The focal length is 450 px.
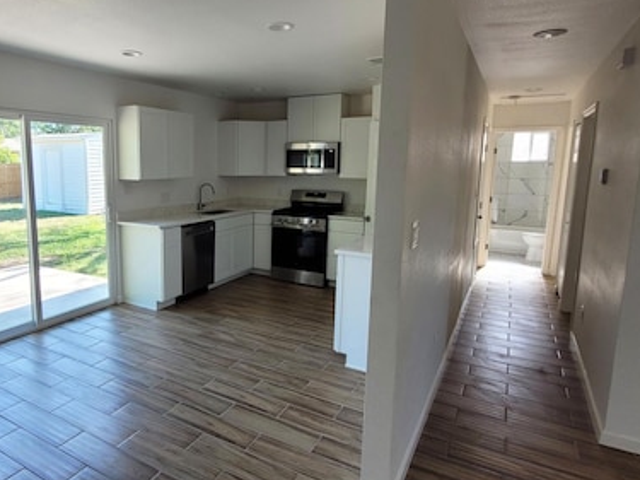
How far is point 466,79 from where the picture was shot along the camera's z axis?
3451 mm

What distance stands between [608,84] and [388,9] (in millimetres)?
2670

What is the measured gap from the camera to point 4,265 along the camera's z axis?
358 cm

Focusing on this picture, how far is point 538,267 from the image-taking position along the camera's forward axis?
748 cm

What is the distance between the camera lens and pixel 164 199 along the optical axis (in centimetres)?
530

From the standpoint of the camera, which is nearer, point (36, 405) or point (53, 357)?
point (36, 405)

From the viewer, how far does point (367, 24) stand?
9.61ft

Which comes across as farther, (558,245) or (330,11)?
(558,245)

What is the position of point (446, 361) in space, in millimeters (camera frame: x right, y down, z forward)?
(944, 949, 3799)

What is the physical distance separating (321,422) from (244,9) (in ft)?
8.17

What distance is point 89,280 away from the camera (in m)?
4.48

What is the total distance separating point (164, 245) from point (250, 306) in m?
1.15

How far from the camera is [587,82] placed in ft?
15.9

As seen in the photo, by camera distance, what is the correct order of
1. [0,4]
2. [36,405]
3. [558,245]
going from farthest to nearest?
[558,245] → [36,405] → [0,4]

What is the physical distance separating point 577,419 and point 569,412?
0.08 meters

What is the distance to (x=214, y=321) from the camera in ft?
14.3

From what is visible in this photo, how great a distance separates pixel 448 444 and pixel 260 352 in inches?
62.5

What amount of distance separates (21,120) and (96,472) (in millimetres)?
2985

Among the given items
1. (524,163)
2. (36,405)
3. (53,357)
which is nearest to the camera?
(36,405)

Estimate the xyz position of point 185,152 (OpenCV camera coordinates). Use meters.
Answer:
(-1.68, -1.07, 5.28)

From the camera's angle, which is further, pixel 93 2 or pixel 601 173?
pixel 601 173

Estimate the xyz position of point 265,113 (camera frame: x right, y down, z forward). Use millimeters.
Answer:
(-850, -1864, 6537)

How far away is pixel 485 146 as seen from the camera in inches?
248
